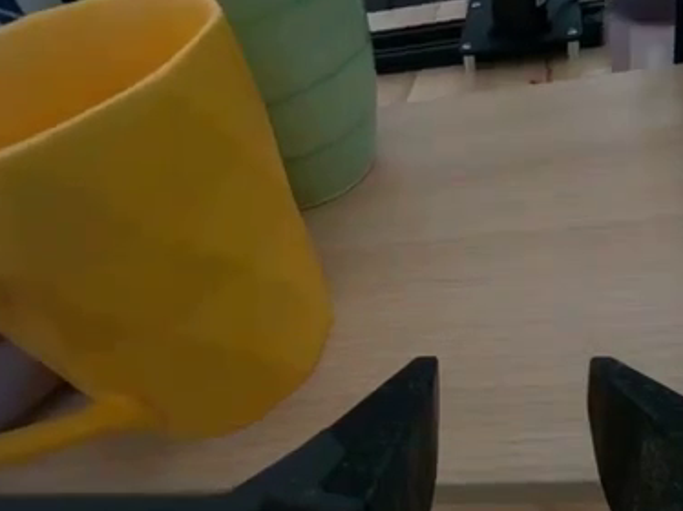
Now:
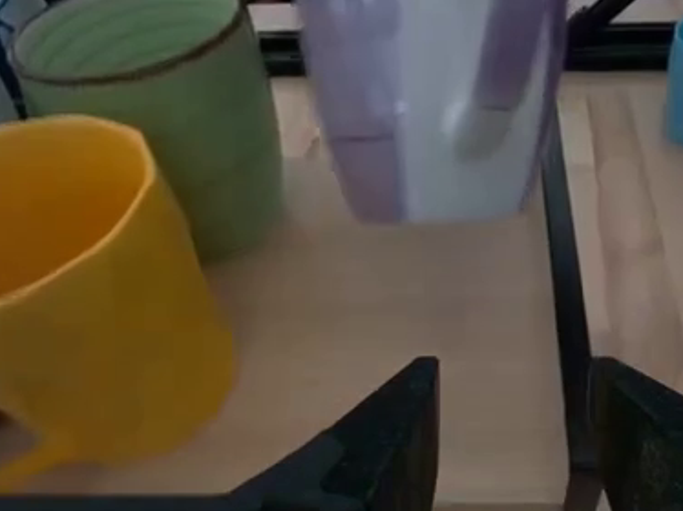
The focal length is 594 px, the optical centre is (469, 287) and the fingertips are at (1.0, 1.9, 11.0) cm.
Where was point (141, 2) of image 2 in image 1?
out of view
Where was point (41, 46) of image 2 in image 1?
out of view
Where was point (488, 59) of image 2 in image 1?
out of view
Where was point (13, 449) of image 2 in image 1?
[64, 414]
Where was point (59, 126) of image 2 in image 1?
out of view
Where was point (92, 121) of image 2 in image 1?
out of view
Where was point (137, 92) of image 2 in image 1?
out of view
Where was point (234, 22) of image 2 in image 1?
out of view
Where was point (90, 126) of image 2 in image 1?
out of view
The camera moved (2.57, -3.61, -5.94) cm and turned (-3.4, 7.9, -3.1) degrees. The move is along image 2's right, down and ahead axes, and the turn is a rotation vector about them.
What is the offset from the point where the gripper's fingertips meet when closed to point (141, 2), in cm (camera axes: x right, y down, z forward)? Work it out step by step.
Same point in image 1: out of view, so can't triangulate
Depth ≈ 24.9 cm
Right of the camera ≈ -14.0 cm
Down from the camera ≈ -12.1 cm
Offset = (right, down, depth) − fingertips = (-14.0, -12.1, 24.9) − (1.0, 1.9, 11.0) = (-15.0, -14.0, 13.9) cm
If I closed now, would that point be between the fingertips? no
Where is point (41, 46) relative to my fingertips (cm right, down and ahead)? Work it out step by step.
Same point in image 1: out of view, so can't triangulate
Depth ≈ 22.4 cm
Right of the camera ≈ -16.4 cm
Down from the camera ≈ -9.2 cm
Offset = (right, down, depth) − fingertips = (-16.4, -9.2, 22.4) − (1.0, 1.9, 11.0) = (-17.4, -11.1, 11.4) cm
If I closed now, would that point be between the fingertips? no
